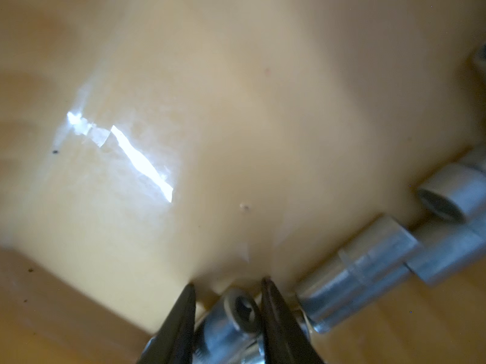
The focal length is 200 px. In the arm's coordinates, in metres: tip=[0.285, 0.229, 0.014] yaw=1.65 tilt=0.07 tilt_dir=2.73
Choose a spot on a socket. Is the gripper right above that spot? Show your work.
Socket: at (235, 318)
Going straight down, the gripper lands at: (234, 295)
Error right in the image ~ 0.000 m
Error up in the image ~ 0.009 m (measured parallel to the ground, though from here the point appears below the landing spot)
Image right, in the arm's axes = (cos(yaw), sin(yaw)) = (cos(1.65), sin(1.65)) = (-0.079, 0.997)
Image up, in the arm's axes = (-sin(yaw), cos(yaw)) = (-0.997, -0.079)
Move = error right * image right + error up * image up = 0.000 * (-0.079, 0.997) + 0.009 * (-0.997, -0.079) = (-0.009, -0.001) m
New position = tip + move = (0.285, 0.229) + (-0.009, -0.001) = (0.276, 0.228) m
Length of the move = sqrt((-0.009)**2 + (-0.001)**2) = 0.009 m
Lined up (within 0.02 m)? 0.009 < 0.02, so yes
